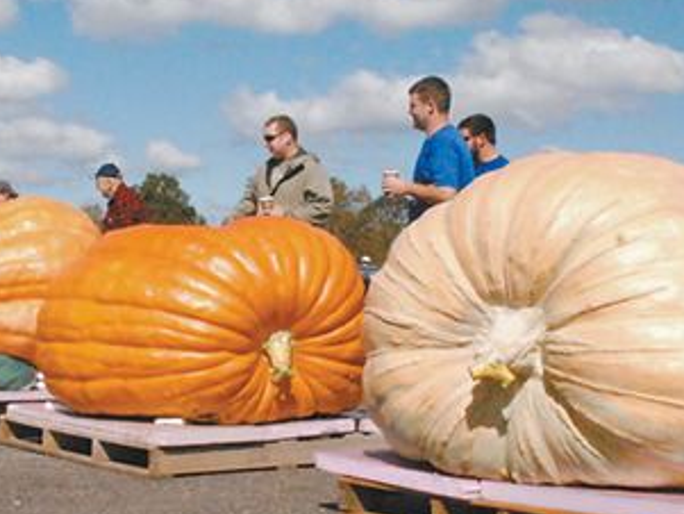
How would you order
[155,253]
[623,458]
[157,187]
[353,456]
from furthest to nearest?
[157,187]
[155,253]
[353,456]
[623,458]

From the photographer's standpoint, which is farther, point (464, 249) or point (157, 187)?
point (157, 187)

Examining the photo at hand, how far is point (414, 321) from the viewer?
4994 millimetres

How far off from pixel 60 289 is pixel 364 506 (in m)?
2.27

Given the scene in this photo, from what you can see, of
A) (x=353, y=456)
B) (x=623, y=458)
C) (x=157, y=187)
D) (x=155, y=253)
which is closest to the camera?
(x=623, y=458)

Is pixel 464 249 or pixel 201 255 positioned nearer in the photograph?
pixel 464 249

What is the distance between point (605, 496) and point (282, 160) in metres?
3.94

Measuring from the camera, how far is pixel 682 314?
14.4 feet

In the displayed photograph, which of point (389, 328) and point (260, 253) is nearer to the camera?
point (389, 328)

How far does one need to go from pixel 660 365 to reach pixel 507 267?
655mm

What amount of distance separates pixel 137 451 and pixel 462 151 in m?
2.30

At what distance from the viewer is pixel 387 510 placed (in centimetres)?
540

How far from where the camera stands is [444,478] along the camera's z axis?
193 inches

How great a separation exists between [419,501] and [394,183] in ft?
5.49

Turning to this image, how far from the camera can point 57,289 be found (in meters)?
6.79

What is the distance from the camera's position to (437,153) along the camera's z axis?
22.3ft

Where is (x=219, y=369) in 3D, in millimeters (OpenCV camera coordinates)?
(-582, 533, 6237)

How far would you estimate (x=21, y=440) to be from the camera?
23.7ft

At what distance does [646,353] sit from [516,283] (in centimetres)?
55

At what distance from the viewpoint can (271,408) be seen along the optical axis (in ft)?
21.6

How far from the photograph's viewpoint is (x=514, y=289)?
472 cm

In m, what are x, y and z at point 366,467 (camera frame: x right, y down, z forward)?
(0.09, 0.82, 5.21)

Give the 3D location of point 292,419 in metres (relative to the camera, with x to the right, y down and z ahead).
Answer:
(-0.26, 0.84, 6.84)
